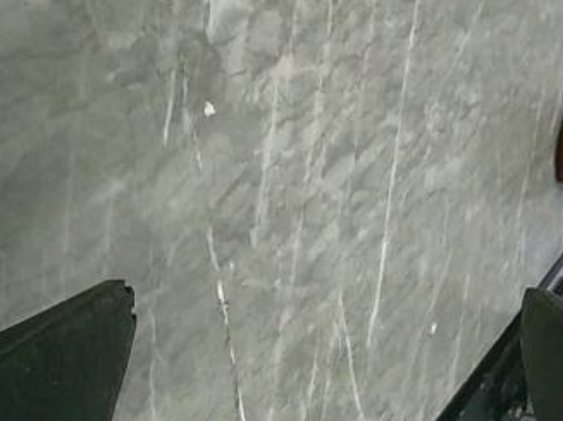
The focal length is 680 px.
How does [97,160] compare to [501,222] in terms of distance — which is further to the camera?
[501,222]

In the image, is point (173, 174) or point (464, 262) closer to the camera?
point (173, 174)

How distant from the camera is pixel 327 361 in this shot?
330 millimetres

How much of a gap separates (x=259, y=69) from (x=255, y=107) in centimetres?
1.4

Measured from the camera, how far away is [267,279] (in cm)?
28.4

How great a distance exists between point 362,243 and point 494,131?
0.581 feet

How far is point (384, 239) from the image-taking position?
0.359 meters

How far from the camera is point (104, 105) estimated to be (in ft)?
0.689

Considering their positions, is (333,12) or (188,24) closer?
(188,24)

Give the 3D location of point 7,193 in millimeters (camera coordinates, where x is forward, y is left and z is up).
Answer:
(190, 73, 5)

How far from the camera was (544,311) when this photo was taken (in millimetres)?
126

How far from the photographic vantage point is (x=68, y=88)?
0.200m

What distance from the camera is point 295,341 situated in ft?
1.005

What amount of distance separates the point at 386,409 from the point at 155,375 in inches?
7.51

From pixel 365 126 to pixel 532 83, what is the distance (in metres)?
0.246

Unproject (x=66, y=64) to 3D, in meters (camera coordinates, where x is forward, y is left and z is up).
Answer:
(0.198, 0.060, 0.041)

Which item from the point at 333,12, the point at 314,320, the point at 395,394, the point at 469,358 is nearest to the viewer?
the point at 333,12

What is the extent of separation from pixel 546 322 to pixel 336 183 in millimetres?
195

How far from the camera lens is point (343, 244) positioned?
32.6cm

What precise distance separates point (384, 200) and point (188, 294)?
140 millimetres

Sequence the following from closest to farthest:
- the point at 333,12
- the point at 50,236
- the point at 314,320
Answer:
1. the point at 50,236
2. the point at 333,12
3. the point at 314,320

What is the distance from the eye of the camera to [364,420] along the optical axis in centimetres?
36.8

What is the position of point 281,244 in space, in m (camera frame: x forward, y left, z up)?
(0.288, -0.001, -0.015)
